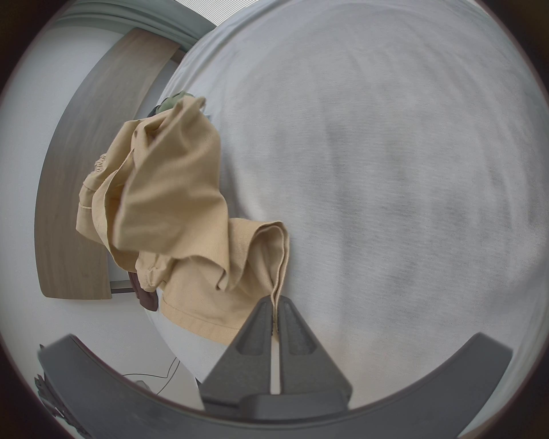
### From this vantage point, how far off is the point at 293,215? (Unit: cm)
9.8

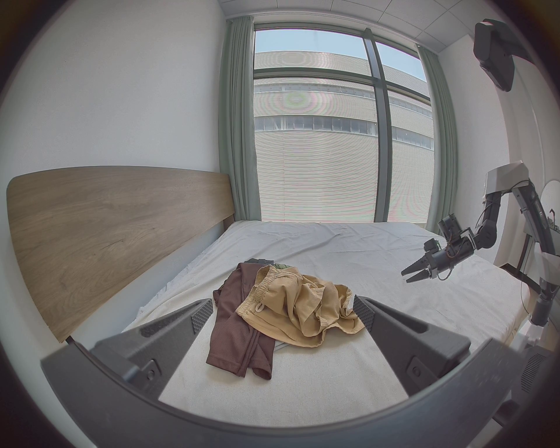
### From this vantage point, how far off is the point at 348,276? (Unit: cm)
60.4

